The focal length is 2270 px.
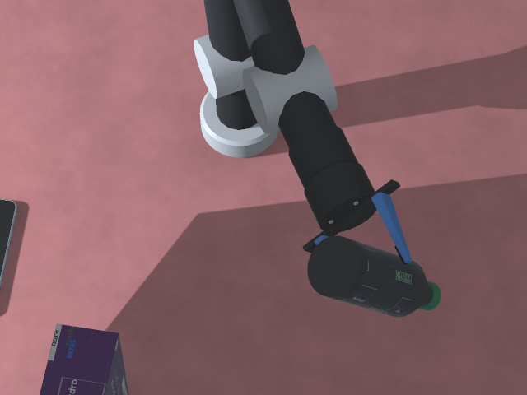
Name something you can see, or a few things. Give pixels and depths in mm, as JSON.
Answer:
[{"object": "bottle", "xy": [370, 277], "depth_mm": 2216}]

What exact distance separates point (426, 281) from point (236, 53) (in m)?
0.403

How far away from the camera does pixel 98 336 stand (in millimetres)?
2426

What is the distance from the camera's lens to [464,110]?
274.2cm

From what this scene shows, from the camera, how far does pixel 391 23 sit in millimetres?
2805

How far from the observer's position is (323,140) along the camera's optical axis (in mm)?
2337

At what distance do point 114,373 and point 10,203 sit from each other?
1.098 feet

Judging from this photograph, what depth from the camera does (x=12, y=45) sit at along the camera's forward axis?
9.182 ft

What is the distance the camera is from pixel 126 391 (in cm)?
254.5

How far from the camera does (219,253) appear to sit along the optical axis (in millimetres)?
2653

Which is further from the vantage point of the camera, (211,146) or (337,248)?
(211,146)

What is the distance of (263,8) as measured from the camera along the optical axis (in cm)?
235.2

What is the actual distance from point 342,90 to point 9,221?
43.5 cm

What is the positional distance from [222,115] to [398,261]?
0.478m

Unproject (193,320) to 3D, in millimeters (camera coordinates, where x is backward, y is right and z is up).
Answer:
(-2612, -81, -142)

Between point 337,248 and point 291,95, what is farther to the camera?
point 291,95

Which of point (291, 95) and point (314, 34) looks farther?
point (314, 34)

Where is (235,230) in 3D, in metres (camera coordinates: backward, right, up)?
(-2.668, -0.033, -0.039)
